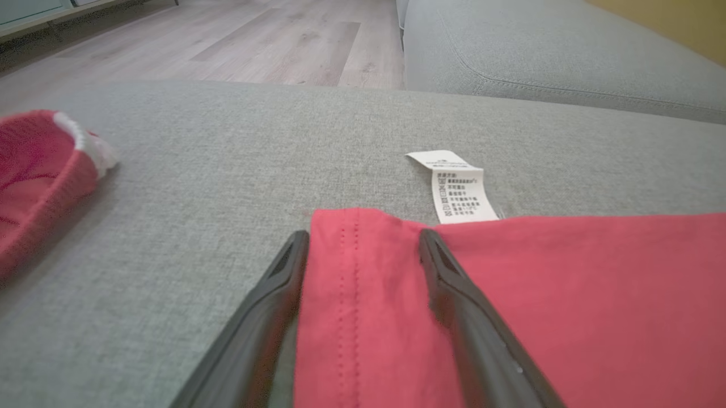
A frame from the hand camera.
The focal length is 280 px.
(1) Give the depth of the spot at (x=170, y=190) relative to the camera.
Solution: 4.9 inches.
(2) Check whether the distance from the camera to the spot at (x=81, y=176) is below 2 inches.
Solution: No.
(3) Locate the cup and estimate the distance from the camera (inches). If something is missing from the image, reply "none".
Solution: none
